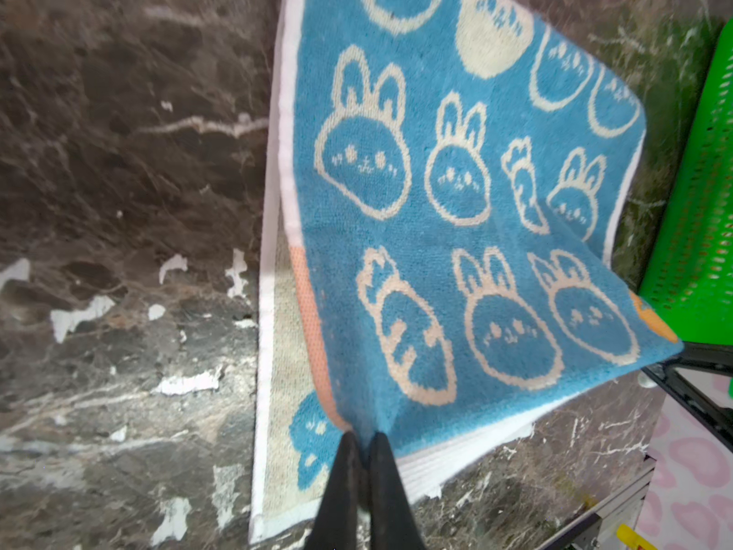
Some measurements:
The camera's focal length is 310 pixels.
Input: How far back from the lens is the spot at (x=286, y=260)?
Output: Approx. 14.5 centimeters
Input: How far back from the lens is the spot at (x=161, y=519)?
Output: Approx. 14.4 centimeters
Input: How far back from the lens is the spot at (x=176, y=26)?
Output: Approx. 10.7 centimeters
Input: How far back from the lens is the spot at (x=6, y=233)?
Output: Approx. 9.8 centimeters
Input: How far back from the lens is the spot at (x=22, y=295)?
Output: Approx. 10.3 centimeters
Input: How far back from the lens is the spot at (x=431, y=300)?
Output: Approx. 13.9 centimeters
